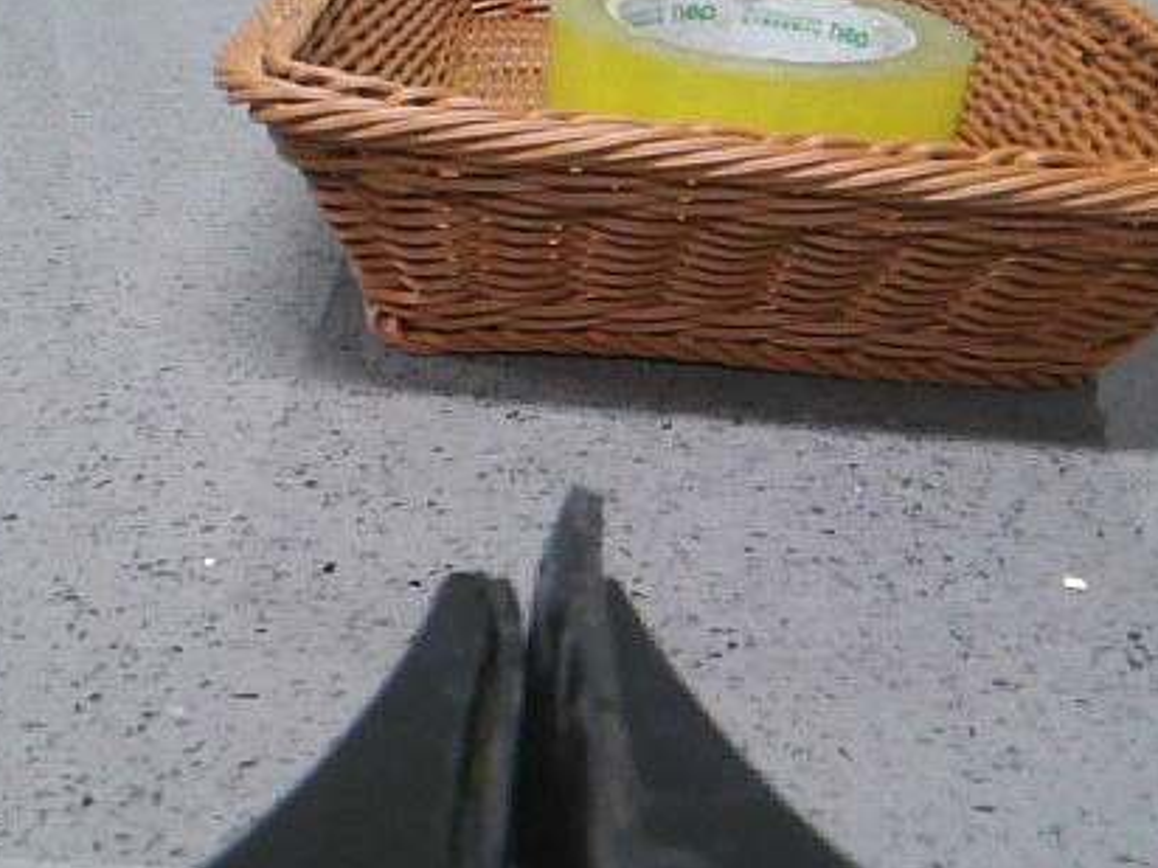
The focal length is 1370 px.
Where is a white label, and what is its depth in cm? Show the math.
Location: (771, 23)
Endpoints: (607, 3), (914, 41)
Size in pixels = √((914 - 607)² + (41 - 3)²) = 309 px
Physical size ≈ 8.3 cm
Distance from the camera = focal length · physical size / size in pixels = 1370 · 8.3 / 309 = 36.8 cm
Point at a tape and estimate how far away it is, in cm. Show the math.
Location: (819, 71)
Endpoints: (548, 31), (968, 73)
Size in pixels = √((968 - 548)² + (73 - 31)²) = 422 px
Physical size ≈ 10.4 cm
Distance from the camera = focal length · physical size / size in pixels = 1370 · 10.4 / 422 = 33.8 cm
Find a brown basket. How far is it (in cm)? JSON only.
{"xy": [1120, 169], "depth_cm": 27.0}
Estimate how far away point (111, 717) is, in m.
0.209
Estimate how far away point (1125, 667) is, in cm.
23.8
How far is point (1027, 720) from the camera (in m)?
0.225
